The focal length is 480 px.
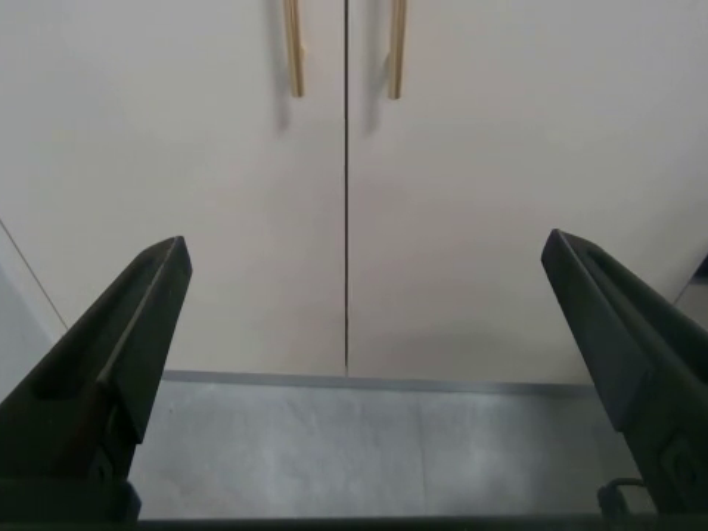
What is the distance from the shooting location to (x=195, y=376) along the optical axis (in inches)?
30.09

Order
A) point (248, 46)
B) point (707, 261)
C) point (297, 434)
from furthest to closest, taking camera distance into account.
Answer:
point (297, 434), point (707, 261), point (248, 46)

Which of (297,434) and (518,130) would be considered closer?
(518,130)

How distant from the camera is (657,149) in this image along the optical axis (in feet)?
1.410

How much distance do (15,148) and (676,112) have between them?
58.3 centimetres

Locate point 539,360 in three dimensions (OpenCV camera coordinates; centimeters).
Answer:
(23.9, 12.3, 63.4)

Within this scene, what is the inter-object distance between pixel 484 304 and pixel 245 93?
346mm

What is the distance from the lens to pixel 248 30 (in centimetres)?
36.5

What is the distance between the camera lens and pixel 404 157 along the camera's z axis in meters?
0.436

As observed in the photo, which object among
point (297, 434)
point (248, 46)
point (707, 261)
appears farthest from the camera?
point (297, 434)

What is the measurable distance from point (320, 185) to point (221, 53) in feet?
0.461

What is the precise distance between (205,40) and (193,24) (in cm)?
1.4

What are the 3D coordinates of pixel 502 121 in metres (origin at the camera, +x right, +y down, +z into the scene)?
(0.124, -0.121, 0.413)

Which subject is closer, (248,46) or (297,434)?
(248,46)

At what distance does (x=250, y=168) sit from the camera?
0.447 m

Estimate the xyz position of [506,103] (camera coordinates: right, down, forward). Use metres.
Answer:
(0.125, -0.133, 0.403)

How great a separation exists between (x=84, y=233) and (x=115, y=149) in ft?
0.401

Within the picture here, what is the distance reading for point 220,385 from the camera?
0.773 m

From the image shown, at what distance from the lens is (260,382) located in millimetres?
777

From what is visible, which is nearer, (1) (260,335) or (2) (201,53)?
(2) (201,53)

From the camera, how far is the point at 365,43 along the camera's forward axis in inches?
14.58

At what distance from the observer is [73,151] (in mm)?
439

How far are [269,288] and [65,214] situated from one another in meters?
0.226
